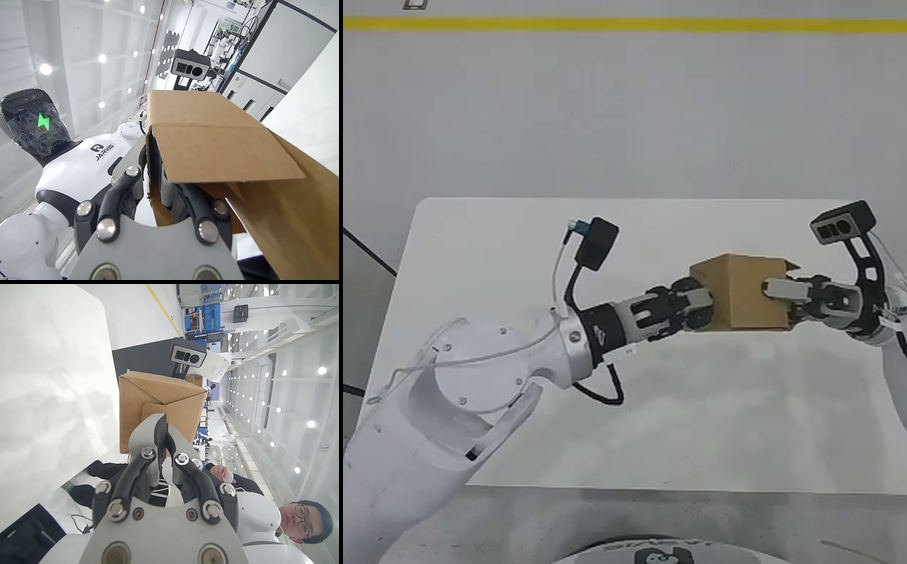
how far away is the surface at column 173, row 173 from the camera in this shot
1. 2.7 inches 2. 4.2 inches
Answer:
1.
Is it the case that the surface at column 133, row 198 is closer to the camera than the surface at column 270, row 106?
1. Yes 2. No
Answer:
1.
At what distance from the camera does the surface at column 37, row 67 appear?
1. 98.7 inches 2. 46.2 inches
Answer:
1.
